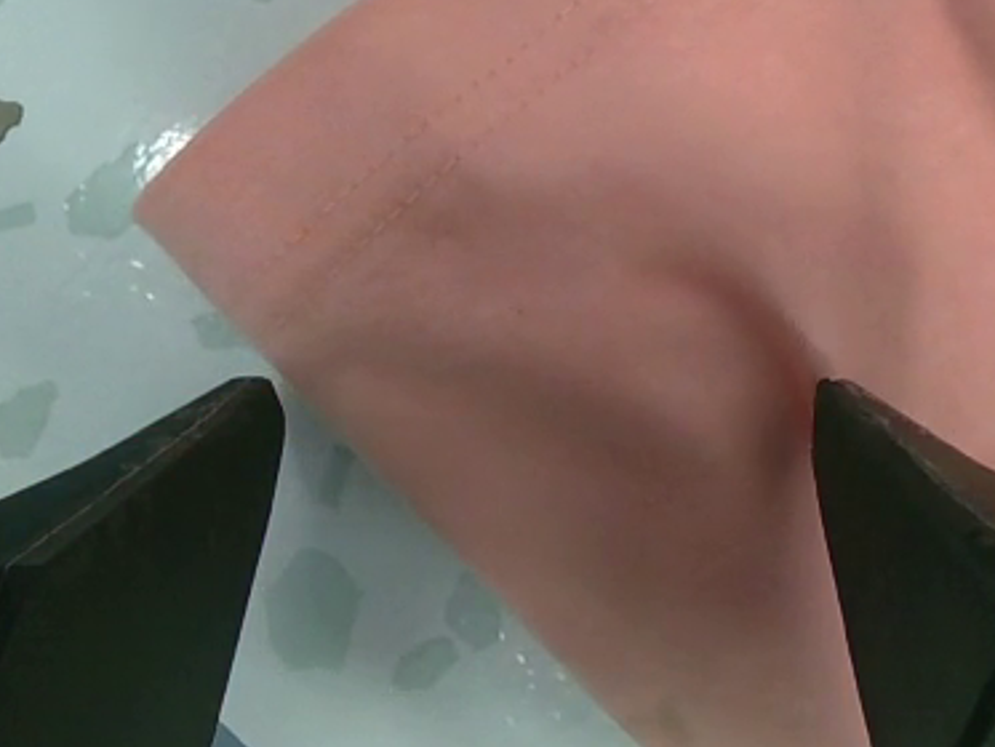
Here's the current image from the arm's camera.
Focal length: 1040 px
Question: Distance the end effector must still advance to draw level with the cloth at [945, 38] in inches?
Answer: About 1.5 inches

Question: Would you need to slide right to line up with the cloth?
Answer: Yes

